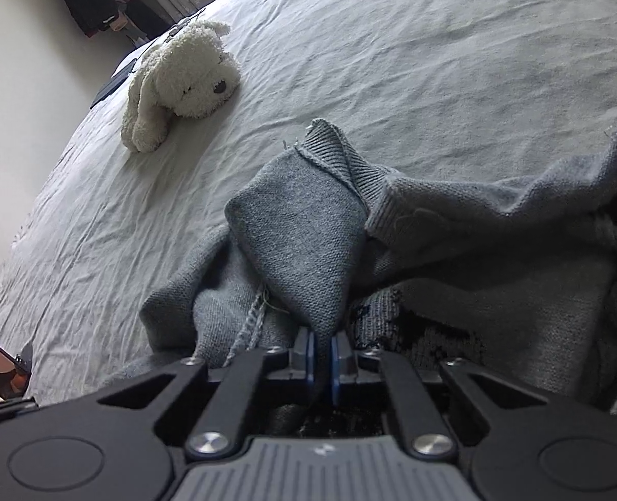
Q1. What distance is there between point [73, 91] and point [397, 115] (m)? A rough figure will do.
A1. 2.31

Q2. depth of point [193, 370]
Answer in m. A rough figure will do.
A2. 0.08

Q3. Depth estimate for point [397, 115], please. Answer in m. A rough figure will do.
A3. 0.29

